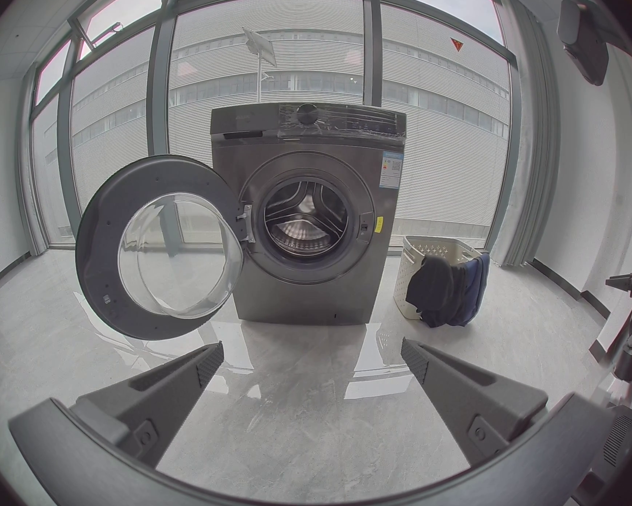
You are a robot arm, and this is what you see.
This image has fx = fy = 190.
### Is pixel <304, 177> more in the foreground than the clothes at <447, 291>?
yep

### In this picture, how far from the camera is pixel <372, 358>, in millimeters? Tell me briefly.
It's about 676 mm away.

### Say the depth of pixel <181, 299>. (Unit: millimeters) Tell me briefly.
I'd estimate 392 mm.

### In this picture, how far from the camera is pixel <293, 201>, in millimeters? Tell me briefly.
645 mm or so.

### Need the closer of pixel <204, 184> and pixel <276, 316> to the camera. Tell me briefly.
The nearer one is pixel <204, 184>.

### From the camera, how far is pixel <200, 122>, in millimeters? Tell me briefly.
1017 mm from the camera.

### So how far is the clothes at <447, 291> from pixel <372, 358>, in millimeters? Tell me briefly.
Just about 405 mm.

